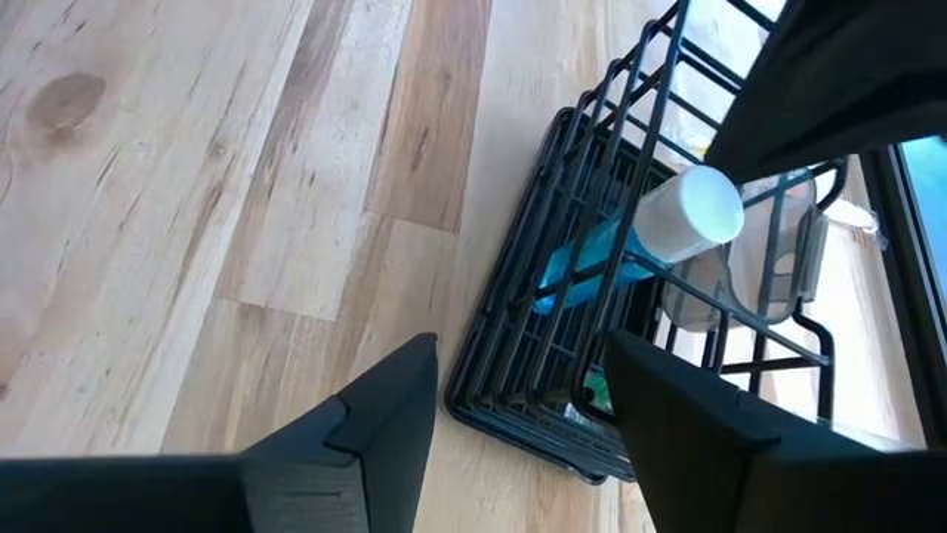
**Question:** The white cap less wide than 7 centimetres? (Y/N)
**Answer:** Y

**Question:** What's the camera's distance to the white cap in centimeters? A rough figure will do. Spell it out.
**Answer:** Twelve centimetres

